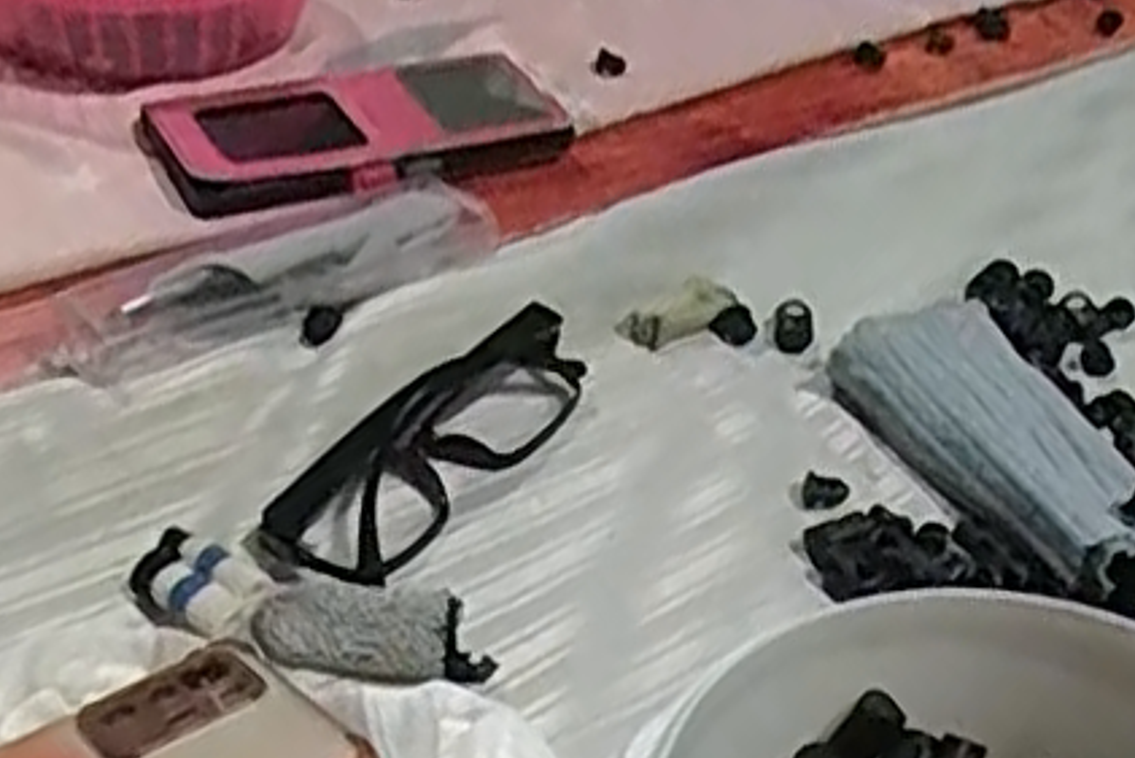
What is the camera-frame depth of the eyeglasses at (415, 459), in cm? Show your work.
Edges: (281, 566), (562, 318)
Actual size across the line of sight ≈ 11.5 cm
Size in the image = √((562 - 281)² + (566 - 318)²) = 375 px
Focal length ≈ 1500 px
Depth = focal length × actual size / size in the image = 1500 × 11.5 / 375 = 46.0 cm
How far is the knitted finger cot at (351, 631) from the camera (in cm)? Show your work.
Edges: (249, 623), (447, 637)
Actual size across the line of sight ≈ 5.4 cm
Size in the image = √((447 - 249)² + (637 - 623)²) = 198 px
Depth = focal length × actual size / size in the image = 1500 × 5.4 / 198 = 40.9 cm
